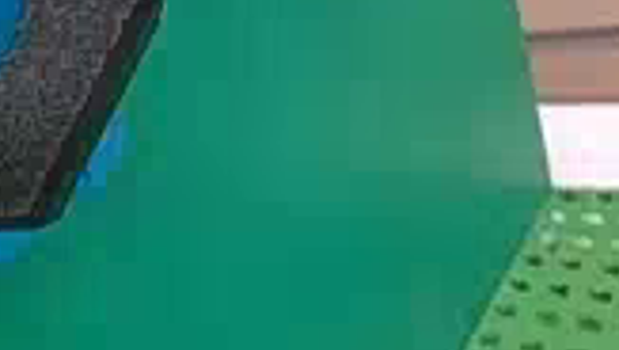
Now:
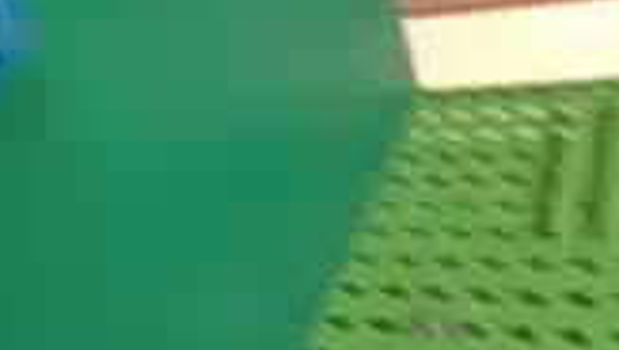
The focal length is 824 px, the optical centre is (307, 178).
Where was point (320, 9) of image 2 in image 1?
[450, 104]
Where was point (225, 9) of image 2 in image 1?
[348, 105]
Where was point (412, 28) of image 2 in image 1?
[550, 117]
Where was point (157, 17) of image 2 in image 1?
[275, 113]
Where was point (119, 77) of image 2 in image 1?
[228, 176]
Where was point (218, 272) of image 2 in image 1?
out of view
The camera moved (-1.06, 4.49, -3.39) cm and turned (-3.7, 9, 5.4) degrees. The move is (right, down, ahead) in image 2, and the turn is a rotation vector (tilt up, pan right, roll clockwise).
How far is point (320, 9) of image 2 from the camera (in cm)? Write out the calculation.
In image 1: (450, 104)
Lens distortion: small
With the camera's turn undone = (450, 104) rotated by (3.7, -9, -5.4) degrees = (310, 44)
Parallax in y = 44 − 9 = 35 px
Pixels from centre = 44 − 178 = -134 px
Depth = (focal length × move down − pixels from centre × move ahead) / parallax = (824 × 4.49 − (-134) × (-3.39)) / 35 = (3699.76 − 454.26) / 35 = 3245.5 / 35 = 92.7 cm
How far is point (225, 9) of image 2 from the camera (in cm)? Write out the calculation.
In image 1: (348, 105)
Lens distortion: small
With the camera's turn undone = (348, 105) rotated by (3.7, -9, -5.4) degrees = (208, 53)
Parallax in y = 53 − 9 = 44 px
Pixels from centre = 53 − 178 = -125 px
Depth = (focal length × move down − pixels from centre × move ahead) / parallax = (824 × 4.49 − (-125) × (-3.39)) / 44 = (3699.76 − 423.75) / 44 = 3276.01 / 44 = 74.5 cm
